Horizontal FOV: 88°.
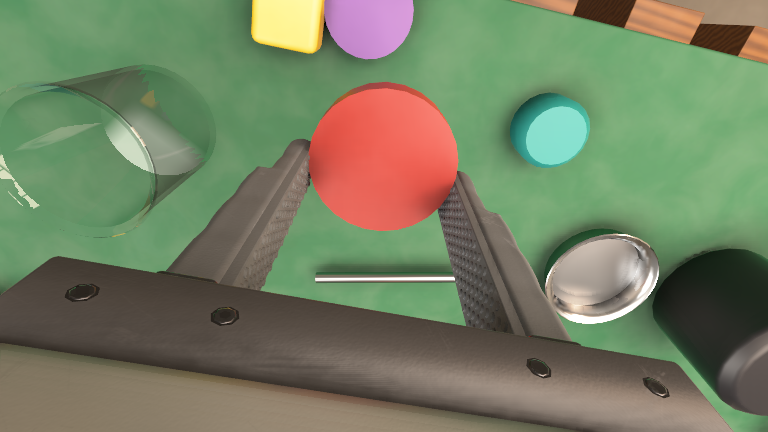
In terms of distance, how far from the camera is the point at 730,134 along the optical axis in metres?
0.319

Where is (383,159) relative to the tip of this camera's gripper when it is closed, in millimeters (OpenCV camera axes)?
(3, -6, -22)

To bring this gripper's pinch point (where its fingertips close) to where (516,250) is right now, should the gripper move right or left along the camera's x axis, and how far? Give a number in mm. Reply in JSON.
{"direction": "right", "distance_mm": 49}

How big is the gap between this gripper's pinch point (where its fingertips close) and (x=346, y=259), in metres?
0.183

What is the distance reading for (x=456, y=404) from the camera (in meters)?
0.065

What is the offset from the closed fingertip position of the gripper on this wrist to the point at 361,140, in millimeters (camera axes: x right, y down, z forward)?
(-7, -14, -26)

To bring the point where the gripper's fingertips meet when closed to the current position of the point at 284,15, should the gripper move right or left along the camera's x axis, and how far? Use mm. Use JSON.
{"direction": "left", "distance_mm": 61}

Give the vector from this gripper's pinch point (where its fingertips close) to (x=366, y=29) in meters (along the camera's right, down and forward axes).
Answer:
(-0.009, -0.107, 0.064)

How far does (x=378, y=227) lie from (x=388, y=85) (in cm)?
6.8

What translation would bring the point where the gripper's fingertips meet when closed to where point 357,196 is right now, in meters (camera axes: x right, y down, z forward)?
(-0.010, 0.011, -0.013)

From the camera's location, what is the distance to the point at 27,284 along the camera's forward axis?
0.067 m

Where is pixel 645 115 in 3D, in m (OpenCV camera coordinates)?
(0.205, -0.079, 0.312)

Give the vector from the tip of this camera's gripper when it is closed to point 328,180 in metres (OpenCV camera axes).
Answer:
(-0.024, 0.003, -0.017)

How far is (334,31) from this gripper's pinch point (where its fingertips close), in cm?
12.8

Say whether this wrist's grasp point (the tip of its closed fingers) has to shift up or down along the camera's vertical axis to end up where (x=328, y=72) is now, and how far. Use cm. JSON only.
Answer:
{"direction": "up", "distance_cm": 8.8}

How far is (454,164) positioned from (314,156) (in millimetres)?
65

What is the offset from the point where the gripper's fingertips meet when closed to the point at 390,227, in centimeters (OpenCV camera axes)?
(0.6, 2.6, -0.6)

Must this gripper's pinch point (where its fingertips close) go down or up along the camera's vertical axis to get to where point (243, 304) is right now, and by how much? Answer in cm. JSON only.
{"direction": "down", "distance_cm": 3.7}

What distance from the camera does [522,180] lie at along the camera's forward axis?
1.110 ft
